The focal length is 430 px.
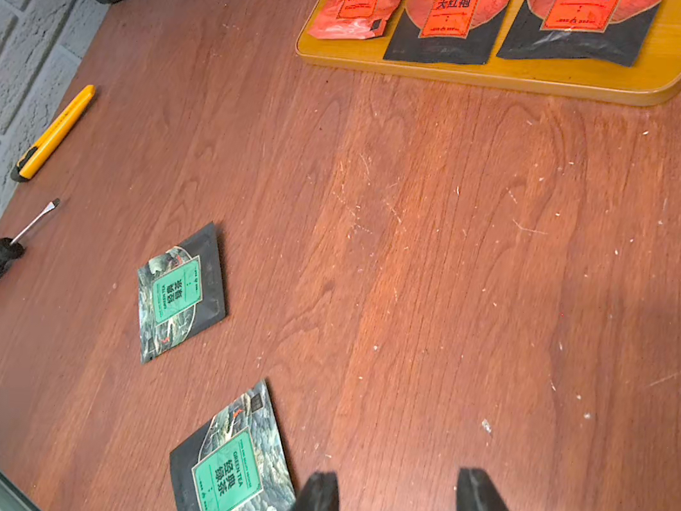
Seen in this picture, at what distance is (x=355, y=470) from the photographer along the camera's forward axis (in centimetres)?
23.7

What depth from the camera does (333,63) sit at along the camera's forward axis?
1.160 ft

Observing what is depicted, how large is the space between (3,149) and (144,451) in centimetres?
56.8

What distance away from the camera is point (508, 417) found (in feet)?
0.661

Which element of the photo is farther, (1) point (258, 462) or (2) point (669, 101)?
(1) point (258, 462)

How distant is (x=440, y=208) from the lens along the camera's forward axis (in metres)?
0.260

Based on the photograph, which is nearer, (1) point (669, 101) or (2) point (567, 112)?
(1) point (669, 101)

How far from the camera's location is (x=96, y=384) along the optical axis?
389mm

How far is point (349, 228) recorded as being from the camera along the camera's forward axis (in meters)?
0.294

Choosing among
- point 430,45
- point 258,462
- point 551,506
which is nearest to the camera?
point 551,506

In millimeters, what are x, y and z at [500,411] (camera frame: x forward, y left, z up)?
(205, -79, -72)

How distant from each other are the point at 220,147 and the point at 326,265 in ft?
0.577

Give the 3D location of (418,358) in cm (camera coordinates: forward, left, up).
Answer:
(23.6, -4.4, -5.3)

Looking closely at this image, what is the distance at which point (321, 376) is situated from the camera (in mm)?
269

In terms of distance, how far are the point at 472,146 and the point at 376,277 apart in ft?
0.318

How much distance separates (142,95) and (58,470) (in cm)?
36.0

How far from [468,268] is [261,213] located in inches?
6.90

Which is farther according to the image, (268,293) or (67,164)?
(67,164)

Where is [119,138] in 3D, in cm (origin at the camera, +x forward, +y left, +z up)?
(51.9, 24.0, 12.1)

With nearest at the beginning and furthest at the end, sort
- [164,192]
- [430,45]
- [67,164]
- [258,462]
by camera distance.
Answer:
[258,462]
[430,45]
[164,192]
[67,164]

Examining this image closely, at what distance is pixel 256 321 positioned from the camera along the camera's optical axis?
31.3 centimetres

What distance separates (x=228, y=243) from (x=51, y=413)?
0.700 feet

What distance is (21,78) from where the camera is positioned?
0.700 m
